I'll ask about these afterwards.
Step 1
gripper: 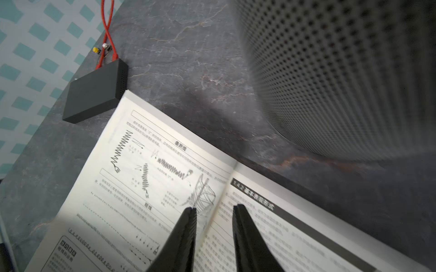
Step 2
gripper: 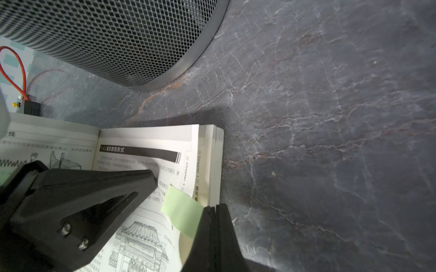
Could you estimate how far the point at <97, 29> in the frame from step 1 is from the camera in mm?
Around 490 millimeters.
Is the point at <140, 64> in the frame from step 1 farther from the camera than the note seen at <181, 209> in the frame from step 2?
Yes.
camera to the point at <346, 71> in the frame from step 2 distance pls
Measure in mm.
Around 109 millimeters.
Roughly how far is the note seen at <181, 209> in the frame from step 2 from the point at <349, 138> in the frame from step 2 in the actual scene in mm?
Around 129 millimeters.
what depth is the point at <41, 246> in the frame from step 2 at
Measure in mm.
Around 103 millimeters.
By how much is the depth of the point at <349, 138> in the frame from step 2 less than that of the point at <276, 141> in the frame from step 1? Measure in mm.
107 millimeters.
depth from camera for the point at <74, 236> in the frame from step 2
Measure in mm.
Around 114 millimeters.
